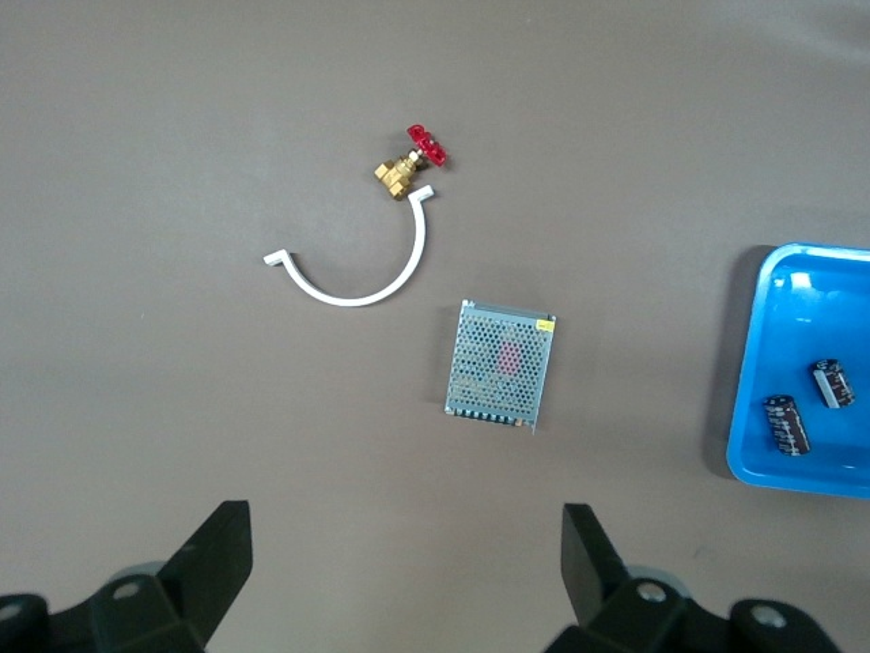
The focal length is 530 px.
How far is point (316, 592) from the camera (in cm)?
63.8
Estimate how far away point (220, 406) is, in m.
0.62
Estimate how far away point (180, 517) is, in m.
0.64
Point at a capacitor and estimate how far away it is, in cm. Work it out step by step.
Position in the image: (783, 418)
Edge pixels: (776, 395), (797, 454)
Apparent size = sqrt((797 - 776)**2 + (454 - 395)**2) = 63 px
Actual size ~ 6.5 cm
Depth = focal length * actual size / apparent size = 530 * 6.5 / 63 = 54.7 cm
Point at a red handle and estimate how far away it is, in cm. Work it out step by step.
Position in the image: (422, 136)
Edge pixels: (412, 127), (444, 162)
Apparent size = sqrt((444 - 412)**2 + (162 - 127)**2) = 47 px
Actual size ~ 4.8 cm
Depth = focal length * actual size / apparent size = 530 * 4.8 / 47 = 54.1 cm
